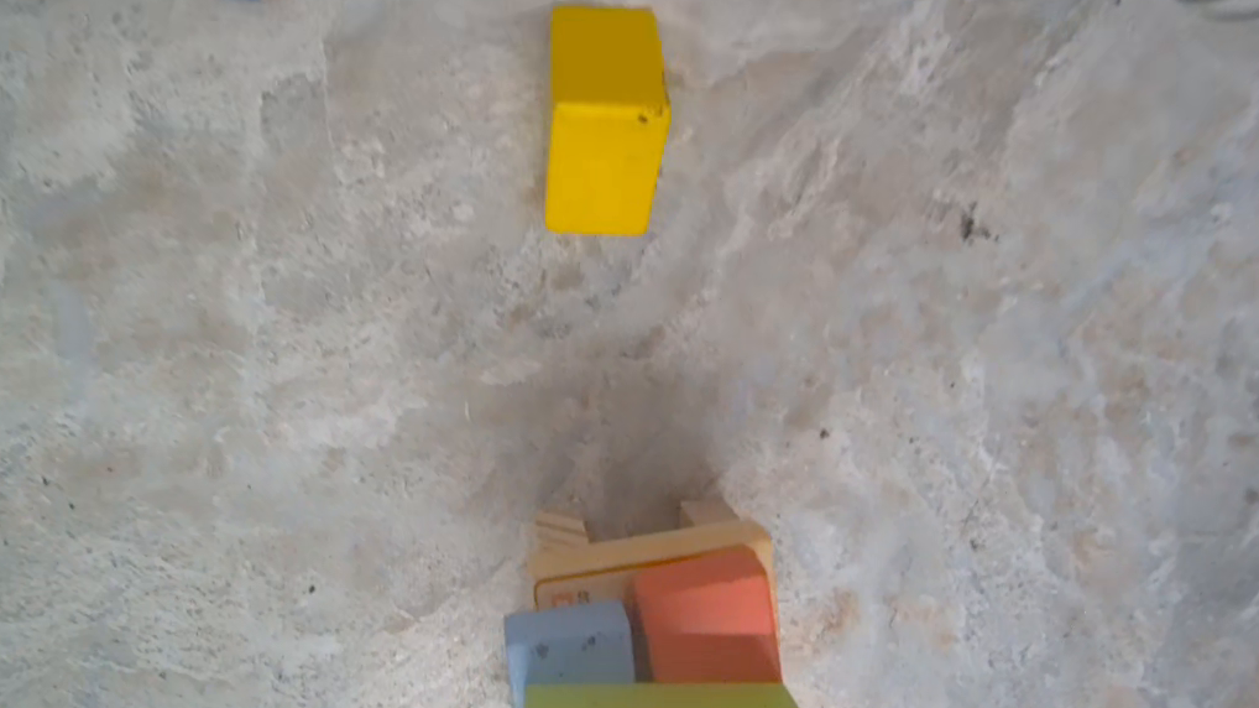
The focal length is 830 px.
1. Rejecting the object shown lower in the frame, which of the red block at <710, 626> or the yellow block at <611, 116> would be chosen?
the yellow block
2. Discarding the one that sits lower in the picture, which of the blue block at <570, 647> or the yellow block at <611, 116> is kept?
the yellow block
